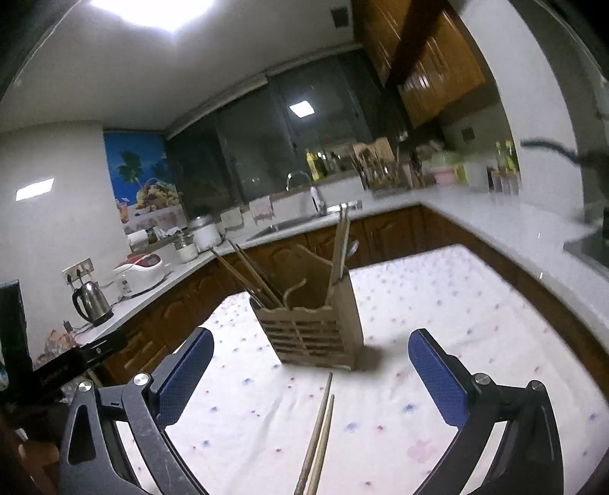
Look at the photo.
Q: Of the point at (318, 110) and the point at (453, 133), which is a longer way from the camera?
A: The point at (318, 110) is farther.
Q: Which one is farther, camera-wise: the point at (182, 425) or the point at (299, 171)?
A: That's the point at (299, 171).
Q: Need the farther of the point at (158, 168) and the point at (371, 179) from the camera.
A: The point at (158, 168).
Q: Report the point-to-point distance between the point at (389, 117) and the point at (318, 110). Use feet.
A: 2.1 ft or so.
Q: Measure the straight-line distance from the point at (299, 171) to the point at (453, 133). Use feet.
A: approx 4.2 ft
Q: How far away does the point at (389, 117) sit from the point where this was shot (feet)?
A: The camera is 5.4 ft from the point at (389, 117).
